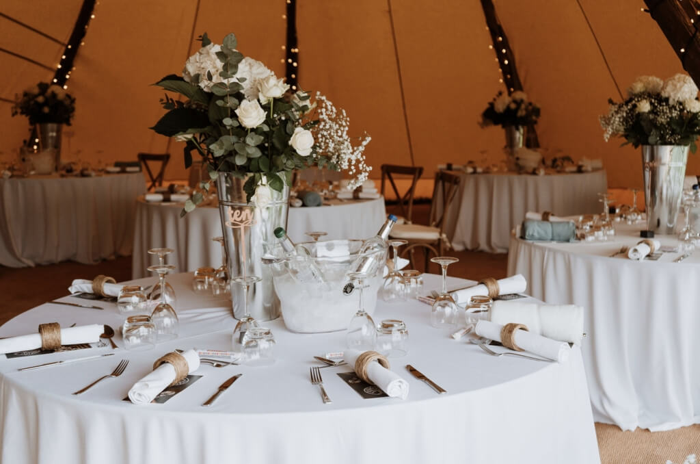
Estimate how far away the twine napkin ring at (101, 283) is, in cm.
242.4
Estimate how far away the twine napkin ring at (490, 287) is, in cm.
232.6
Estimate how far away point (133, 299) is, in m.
2.213
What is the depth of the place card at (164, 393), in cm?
159.0
